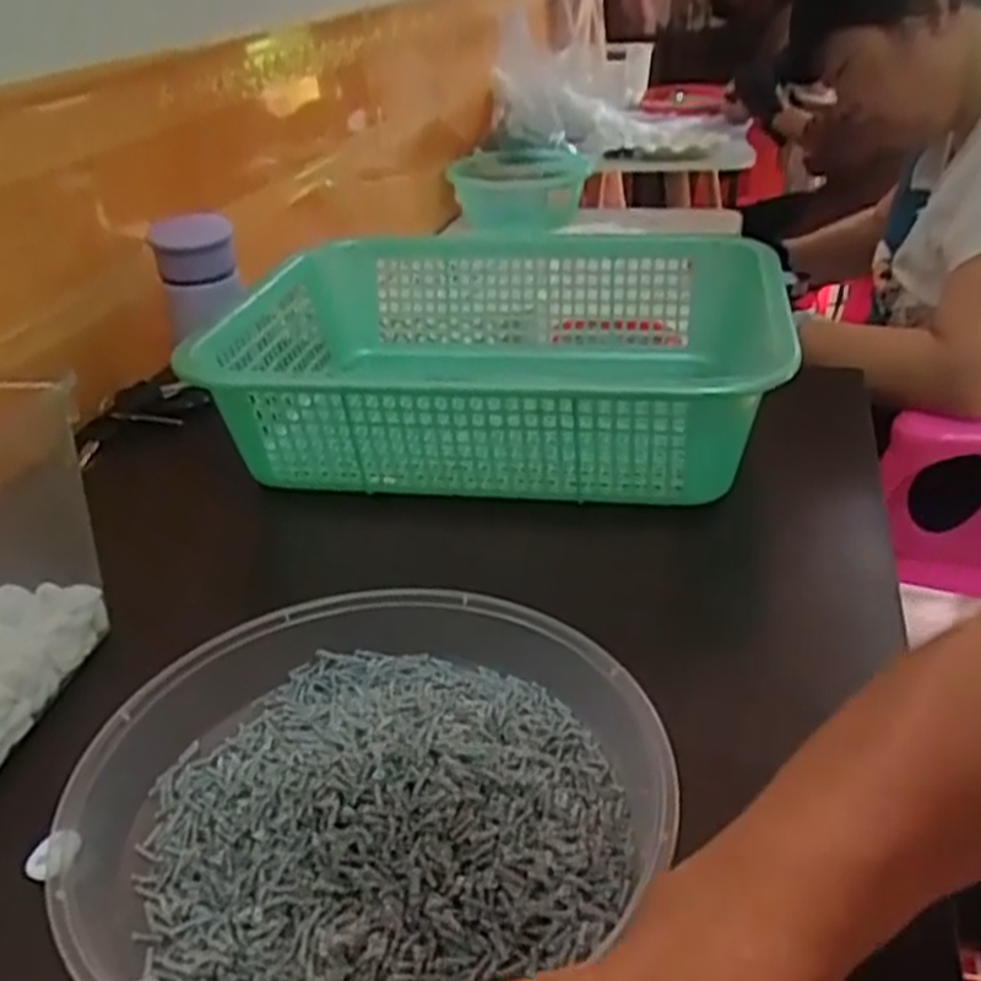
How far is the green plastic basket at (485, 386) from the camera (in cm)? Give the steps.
Edge pixels: (170, 366), (800, 366)
True size: about 46.2 cm
Apparent size = 800 - 170 = 630 px
Focal length: about 930 px
Depth = focal length * true size / apparent size = 930 * 46.2 / 630 = 68.2 cm
